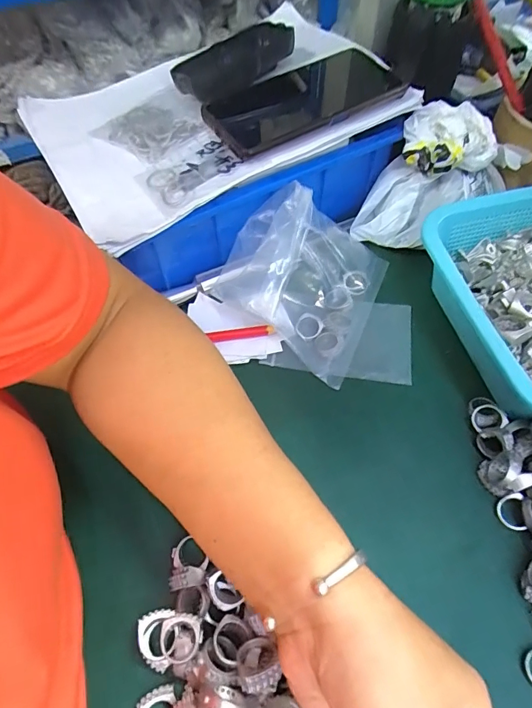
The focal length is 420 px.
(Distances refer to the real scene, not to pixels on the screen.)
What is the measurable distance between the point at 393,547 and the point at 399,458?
61 mm

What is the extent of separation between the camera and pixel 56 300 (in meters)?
0.19

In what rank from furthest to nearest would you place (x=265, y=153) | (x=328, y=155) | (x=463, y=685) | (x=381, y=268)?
(x=381, y=268) > (x=328, y=155) > (x=265, y=153) > (x=463, y=685)

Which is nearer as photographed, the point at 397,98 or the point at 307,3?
the point at 397,98

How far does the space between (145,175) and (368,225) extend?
0.21 m

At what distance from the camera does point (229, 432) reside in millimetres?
208

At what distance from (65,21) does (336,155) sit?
7.797 feet

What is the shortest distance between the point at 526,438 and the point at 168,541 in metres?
0.25

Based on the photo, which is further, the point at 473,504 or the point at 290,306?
the point at 290,306

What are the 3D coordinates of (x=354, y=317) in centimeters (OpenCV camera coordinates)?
(7.7, -3.2, 36.5)

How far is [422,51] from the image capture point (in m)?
0.33

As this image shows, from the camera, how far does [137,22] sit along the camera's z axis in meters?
1.60

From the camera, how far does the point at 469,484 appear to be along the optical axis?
29.5 centimetres

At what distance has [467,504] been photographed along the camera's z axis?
0.29m

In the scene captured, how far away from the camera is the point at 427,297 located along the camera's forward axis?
0.38 metres

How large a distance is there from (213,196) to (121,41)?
6.778 ft

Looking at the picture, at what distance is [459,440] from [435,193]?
218mm

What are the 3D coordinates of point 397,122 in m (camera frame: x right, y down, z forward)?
(0.113, -0.199, 0.359)

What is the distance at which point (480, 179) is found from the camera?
374mm

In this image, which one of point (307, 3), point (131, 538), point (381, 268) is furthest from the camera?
point (307, 3)

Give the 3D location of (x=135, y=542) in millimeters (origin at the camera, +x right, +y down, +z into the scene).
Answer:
(-87, 126, 280)

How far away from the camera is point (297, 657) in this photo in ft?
0.58
